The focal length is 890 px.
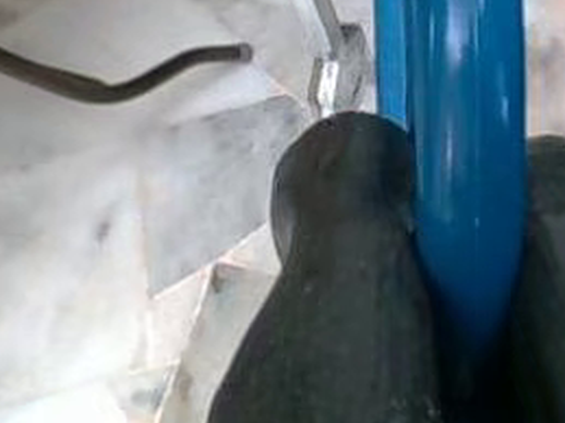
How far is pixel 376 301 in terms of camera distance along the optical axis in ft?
0.212

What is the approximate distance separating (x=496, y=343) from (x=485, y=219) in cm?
1.0

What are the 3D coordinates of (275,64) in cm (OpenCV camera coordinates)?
(-0.8, -19.1, 115.1)

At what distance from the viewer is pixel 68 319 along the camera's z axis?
0.992 m

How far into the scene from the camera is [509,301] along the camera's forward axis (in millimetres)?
70

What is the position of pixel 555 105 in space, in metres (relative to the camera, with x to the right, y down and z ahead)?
(0.321, -0.123, 1.012)

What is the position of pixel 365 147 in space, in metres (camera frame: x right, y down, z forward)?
(0.008, -0.006, 0.084)

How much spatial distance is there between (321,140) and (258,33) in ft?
3.696

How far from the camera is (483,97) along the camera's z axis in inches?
2.66

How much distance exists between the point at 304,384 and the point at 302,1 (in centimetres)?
59.1

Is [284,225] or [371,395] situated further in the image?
[284,225]

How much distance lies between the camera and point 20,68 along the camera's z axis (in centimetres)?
83.5

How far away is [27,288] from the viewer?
1026 mm

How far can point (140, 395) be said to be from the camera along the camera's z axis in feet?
3.042

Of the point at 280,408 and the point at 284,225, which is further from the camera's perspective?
the point at 284,225

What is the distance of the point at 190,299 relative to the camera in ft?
3.205

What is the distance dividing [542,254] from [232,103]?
3.507 feet

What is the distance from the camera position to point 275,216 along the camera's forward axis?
8.5cm
